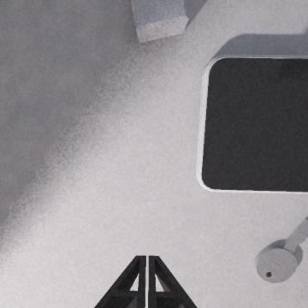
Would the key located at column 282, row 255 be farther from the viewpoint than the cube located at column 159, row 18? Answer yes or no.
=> Yes.
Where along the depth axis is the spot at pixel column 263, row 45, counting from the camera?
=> Around 12cm.
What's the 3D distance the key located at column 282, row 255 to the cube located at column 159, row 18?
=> About 15cm apart.
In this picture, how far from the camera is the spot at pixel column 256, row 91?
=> Around 12cm.
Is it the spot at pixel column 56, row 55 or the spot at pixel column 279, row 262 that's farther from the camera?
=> It would be the spot at pixel column 279, row 262.
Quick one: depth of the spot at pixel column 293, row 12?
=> 12cm from the camera.
